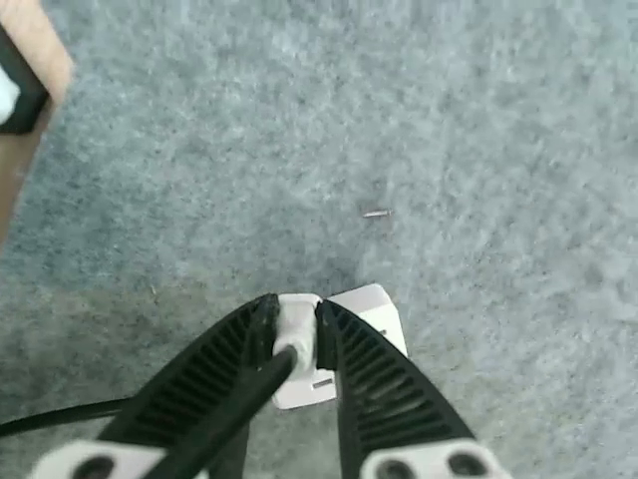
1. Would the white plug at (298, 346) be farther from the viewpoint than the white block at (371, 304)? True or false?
False
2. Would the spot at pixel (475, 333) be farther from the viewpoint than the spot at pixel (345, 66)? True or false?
True
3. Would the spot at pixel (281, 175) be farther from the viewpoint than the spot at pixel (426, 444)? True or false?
True
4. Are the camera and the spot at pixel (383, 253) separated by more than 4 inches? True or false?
True
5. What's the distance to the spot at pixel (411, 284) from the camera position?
6.6 inches
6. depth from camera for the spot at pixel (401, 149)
5.9 inches
